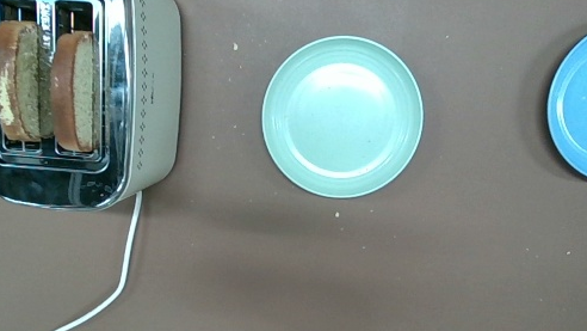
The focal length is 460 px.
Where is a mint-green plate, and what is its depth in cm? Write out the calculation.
Location: (343, 112)
Edge pixels: (343, 36), (343, 197)
Apparent size = 197 - 36 = 161 px
Actual size ≈ 19.9 cm
Depth = focal length × actual size / apparent size = 460 × 19.9 / 161 = 56.9 cm
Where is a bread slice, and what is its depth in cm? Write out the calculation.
Location: (74, 71)
Edge pixels: (74, 32), (74, 151)
Apparent size = 151 - 32 = 119 px
Actual size ≈ 10.1 cm
Depth = focal length × actual size / apparent size = 460 × 10.1 / 119 = 39.0 cm
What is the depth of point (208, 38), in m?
0.58
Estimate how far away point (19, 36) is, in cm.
38.5
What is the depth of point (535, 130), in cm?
58.6
